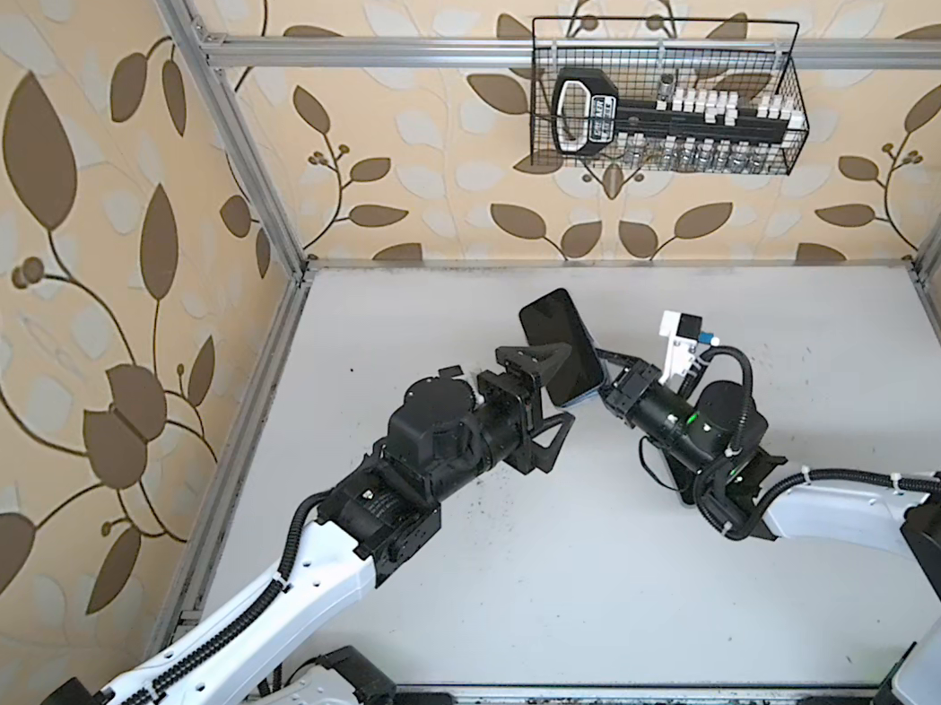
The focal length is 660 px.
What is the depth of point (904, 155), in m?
1.080
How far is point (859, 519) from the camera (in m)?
0.545
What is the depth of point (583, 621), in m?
0.836
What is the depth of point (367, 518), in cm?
54.2
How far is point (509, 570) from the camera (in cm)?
89.3
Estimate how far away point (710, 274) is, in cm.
122.0
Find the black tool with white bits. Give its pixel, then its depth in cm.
(686, 126), 83.9 cm
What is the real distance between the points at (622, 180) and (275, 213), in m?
0.608
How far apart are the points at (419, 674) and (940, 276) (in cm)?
110.3
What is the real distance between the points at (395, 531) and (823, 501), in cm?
36.8
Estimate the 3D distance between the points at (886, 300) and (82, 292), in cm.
120.2
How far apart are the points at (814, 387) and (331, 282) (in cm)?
87.2
